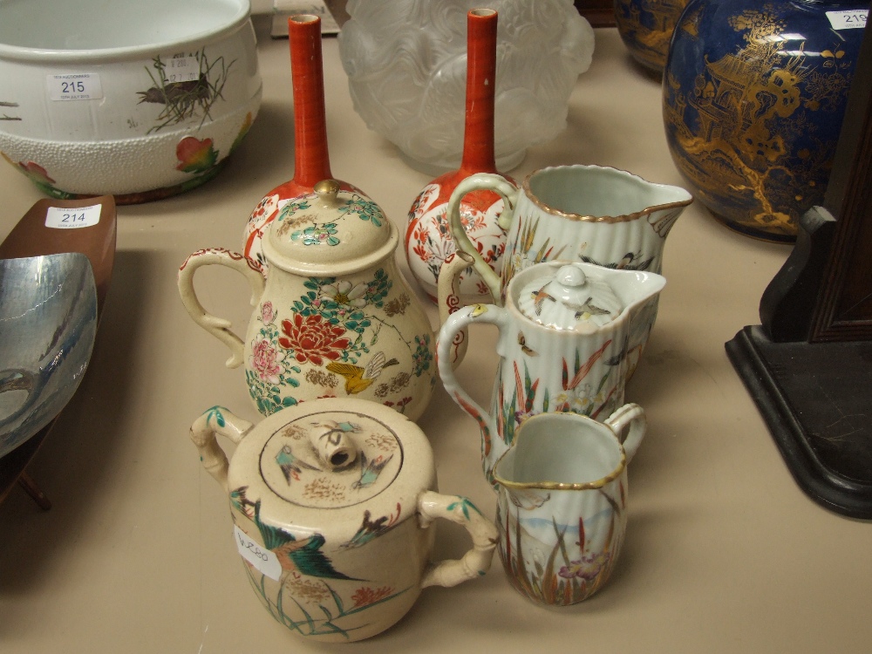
- What's the distance from my viewpoint to the floral painted teapot @ column 337, row 515? Measure in millimeters. Leave out the unit.
= 667
- In this picture, how far from the camera is the slender vase neck @ column 309, row 101? Measure in millimeters. Leave out the unit.
= 918
- From the slender vase neck @ column 309, row 101, how far is the cream satsuma teapot @ column 325, row 309? Measure in millimeters. Leave out the unit.
= 211
- What's the z-distance of the point at column 307, row 501 from the camera? Measure in millimeters. Leave out the unit.
= 674
- Distance, the gilt rim on jug @ column 599, row 218 to the floral painted teapot @ column 337, row 515? Measure in millimeters. Leave out the unit.
= 250
